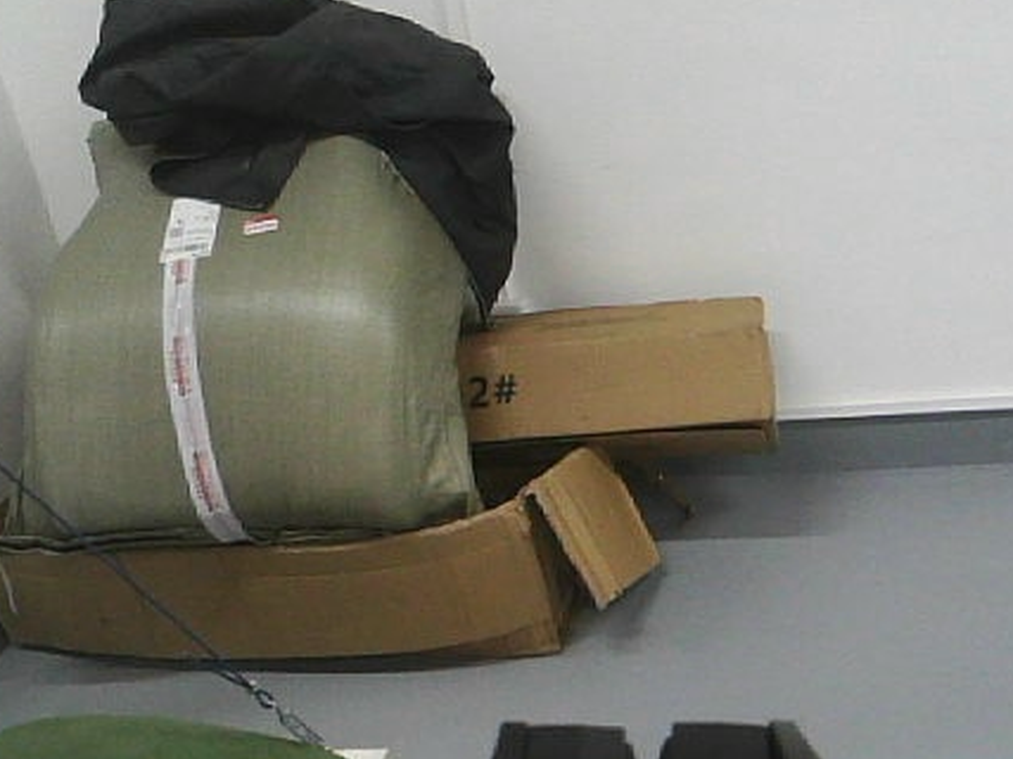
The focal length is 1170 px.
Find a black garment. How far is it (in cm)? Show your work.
Position in the image: (217, 72)
Edge pixels: (100, 37), (514, 190)
Size in the image = √((514 − 100)² + (190 − 37)²) = 441 px
Real size ≈ 61.7 cm
Distance from the camera = focal length × real size / size in the image = 1170 × 61.7 / 441 = 163.7 cm
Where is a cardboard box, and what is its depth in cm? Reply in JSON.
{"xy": [665, 380], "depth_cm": 179.5}
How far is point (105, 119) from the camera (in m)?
1.832
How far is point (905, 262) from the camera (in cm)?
195.3
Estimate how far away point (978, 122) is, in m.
1.834
